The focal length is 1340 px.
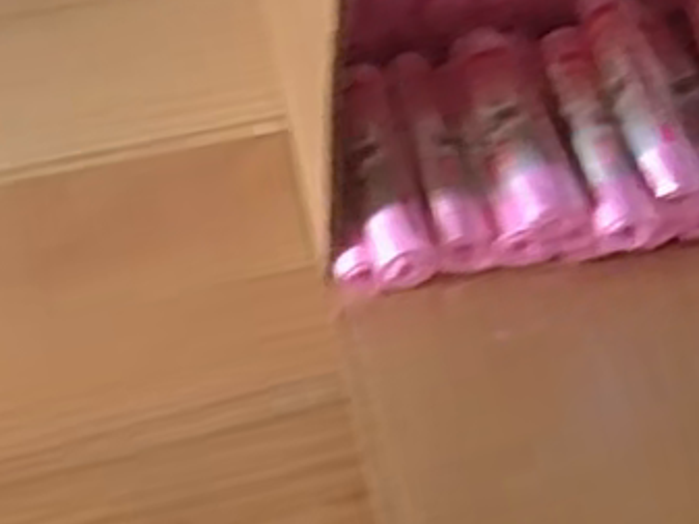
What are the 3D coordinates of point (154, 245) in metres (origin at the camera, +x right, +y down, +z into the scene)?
(-0.097, -0.008, 0.672)

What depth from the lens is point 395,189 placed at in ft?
2.066

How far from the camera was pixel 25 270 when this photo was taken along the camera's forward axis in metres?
0.660

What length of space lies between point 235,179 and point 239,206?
0.60 inches

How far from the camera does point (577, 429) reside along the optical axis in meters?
0.628

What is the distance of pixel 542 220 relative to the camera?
60.9 cm

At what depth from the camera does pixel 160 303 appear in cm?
66.2

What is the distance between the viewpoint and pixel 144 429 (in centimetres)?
63.2

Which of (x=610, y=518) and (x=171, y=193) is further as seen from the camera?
(x=171, y=193)

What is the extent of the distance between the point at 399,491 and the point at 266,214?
6.39 inches

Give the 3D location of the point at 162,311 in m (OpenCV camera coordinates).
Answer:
(-0.092, 0.025, 0.661)

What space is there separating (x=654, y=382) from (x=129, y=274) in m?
0.262

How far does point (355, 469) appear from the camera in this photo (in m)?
0.608

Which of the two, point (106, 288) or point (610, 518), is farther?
point (106, 288)

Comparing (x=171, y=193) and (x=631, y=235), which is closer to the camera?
(x=631, y=235)

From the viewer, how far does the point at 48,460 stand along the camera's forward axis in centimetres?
62.0

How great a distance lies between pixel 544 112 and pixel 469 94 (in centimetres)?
4.0

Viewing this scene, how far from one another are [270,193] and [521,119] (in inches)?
5.36

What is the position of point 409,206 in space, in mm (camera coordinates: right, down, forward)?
(28, -26, 623)

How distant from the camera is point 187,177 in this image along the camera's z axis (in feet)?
2.250

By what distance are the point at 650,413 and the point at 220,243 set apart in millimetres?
227
